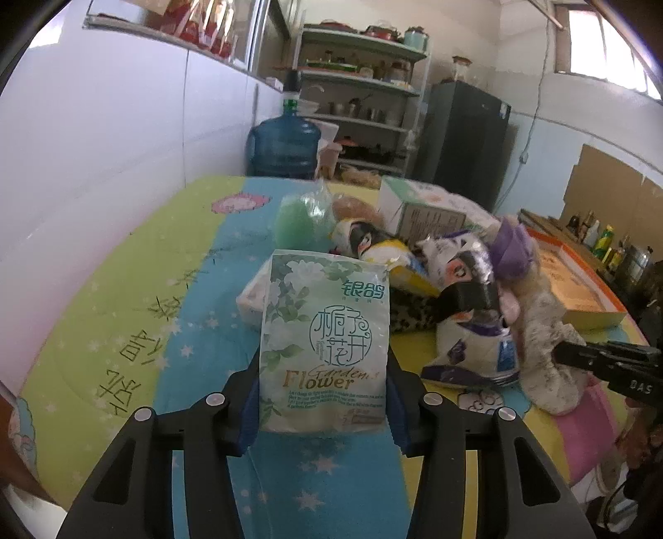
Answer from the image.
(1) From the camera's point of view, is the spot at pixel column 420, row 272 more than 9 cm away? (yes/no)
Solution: yes
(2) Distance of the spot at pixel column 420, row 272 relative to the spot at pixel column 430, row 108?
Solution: about 233.0 cm
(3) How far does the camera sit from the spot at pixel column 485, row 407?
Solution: about 12.6 cm
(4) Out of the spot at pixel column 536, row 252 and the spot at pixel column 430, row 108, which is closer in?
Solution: the spot at pixel column 536, row 252
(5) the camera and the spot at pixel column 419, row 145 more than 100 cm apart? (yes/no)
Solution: yes
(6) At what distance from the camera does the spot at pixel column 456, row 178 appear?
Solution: about 173.1 cm
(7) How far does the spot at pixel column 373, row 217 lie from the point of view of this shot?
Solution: about 25.3 cm
